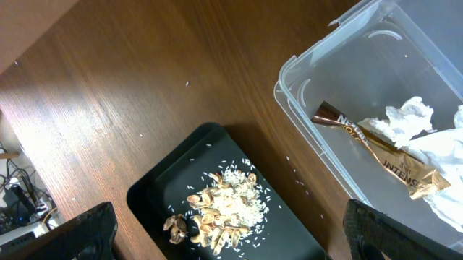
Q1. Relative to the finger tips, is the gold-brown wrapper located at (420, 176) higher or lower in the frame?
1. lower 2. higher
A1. 2

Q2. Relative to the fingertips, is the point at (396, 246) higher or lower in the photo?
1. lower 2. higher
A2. 1

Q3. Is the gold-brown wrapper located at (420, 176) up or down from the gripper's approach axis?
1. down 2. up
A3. 1

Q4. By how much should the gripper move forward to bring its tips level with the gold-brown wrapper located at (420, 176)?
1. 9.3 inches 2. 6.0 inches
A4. 2

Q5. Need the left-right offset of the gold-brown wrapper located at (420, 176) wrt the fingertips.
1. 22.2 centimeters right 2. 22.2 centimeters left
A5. 1

